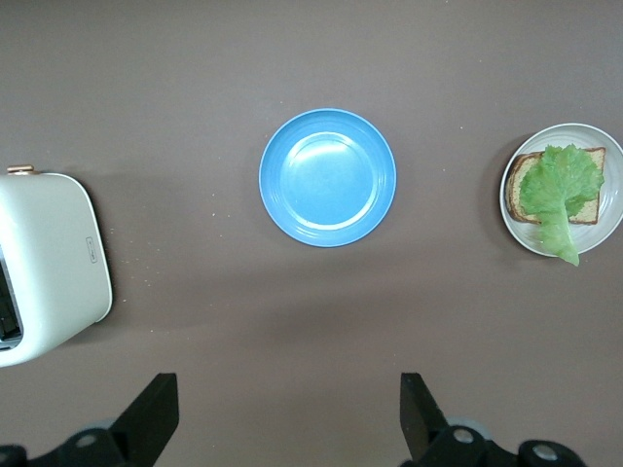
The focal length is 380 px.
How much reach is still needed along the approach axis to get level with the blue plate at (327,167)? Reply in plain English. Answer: Looking down the gripper's axis, the fingertips are behind the blue plate at (327,167) by 40.9 cm.
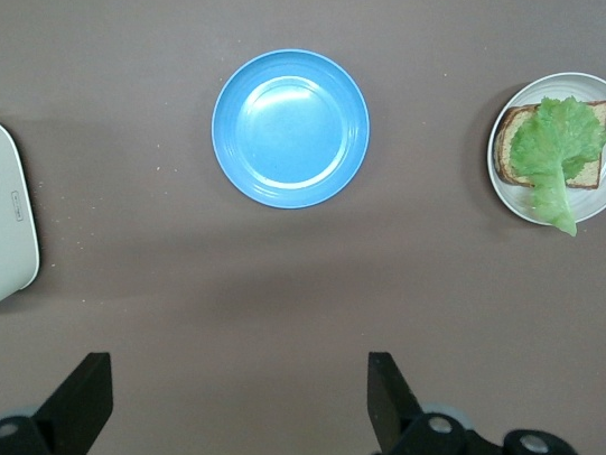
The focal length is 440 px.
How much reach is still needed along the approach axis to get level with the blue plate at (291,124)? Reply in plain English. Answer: Looking down the gripper's axis, the fingertips are behind the blue plate at (291,124) by 41.1 cm.
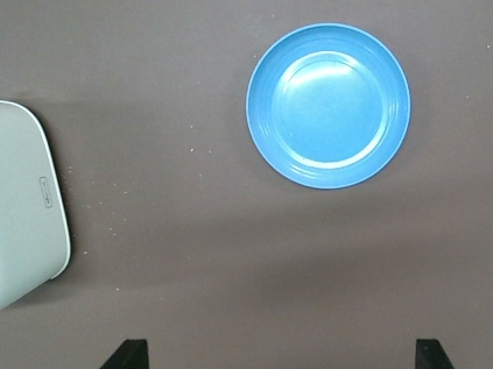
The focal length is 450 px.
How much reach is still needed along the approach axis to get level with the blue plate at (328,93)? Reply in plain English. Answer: Looking down the gripper's axis, the fingertips are behind the blue plate at (328,93) by 41.0 cm.
